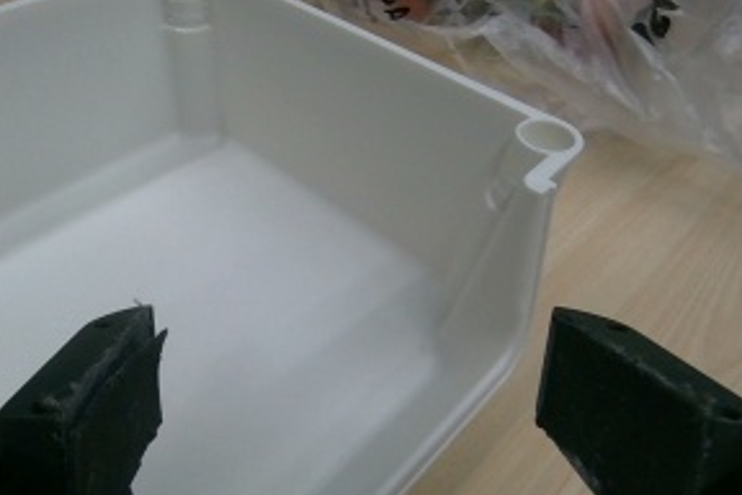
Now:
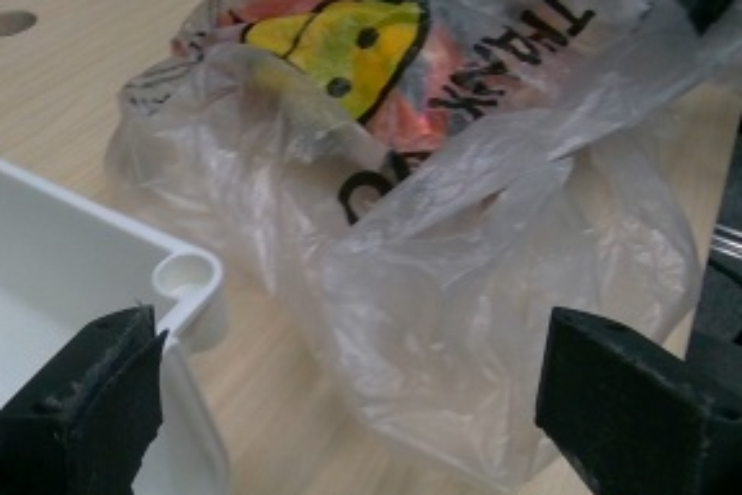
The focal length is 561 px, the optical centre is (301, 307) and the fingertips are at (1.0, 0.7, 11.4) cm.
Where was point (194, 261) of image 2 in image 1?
[554, 128]
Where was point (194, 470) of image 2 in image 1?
[491, 330]
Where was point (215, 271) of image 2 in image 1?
[576, 139]
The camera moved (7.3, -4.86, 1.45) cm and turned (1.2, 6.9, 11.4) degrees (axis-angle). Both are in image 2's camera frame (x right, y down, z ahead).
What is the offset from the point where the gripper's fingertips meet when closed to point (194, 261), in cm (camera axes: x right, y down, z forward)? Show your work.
In image 1: (554, 128)
Lens distortion: small
Without the rotation = (554, 128) rotated by (-1.2, -6.9, -11.4) degrees = (439, 110)
Parallax in x = 439 − 194 = 245 px
Pixels from centre = 439 − 301 = 138 px
Depth = (focal length × move right − pixels from centre × move ahead) / parallax = (561 × 7.3 − 138 × 1.45) / 245 = (4095.3 − 200.1) / 245 = 3895.2 / 245 = 15.9 cm
Right of the camera = (x − centre x) × depth / focal length = (194 − 301) × 15.9 / 561 = -3.0 cm
Down from the camera = (y − centre y) × depth / focal length = (261 − 307) × 15.9 / 561 = -1.3 cm
From the fingertips = (right, down, depth) − fingertips = (-3.0, -1.3, 15.9) − (1.0, 0.7, 11.4) = (-4.0, -2.0, 4.5) cm
If I closed now, would that point be between the fingertips? no
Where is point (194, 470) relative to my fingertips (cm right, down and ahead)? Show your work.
In image 1: (491, 330)
Lens distortion: small
Without the rotation = (491, 330) rotated by (-1.2, -6.9, -11.4) degrees = (421, 311)
Parallax in x = 421 − 194 = 227 px
Pixels from centre = 421 − 301 = 120 px
Depth = (focal length × move right − pixels from centre × move ahead) / parallax = (561 × 7.3 − 120 × 1.45) / 227 = (4095.3 − 174) / 227 = 3921.3 / 227 = 17.3 cm
Right of the camera = (x − centre x) × depth / focal length = (194 − 301) × 17.3 / 561 = -3.3 cm
Down from the camera = (y − centre y) × depth / focal length = (470 − 307) × 17.3 / 561 = 5.0 cm
From the fingertips = (right, down, depth) − fingertips = (-3.3, 5.0, 17.3) − (1.0, 0.7, 11.4) = (-4.3, 4.3, 5.9) cm
If I closed now, would that point be between the fingertips? no
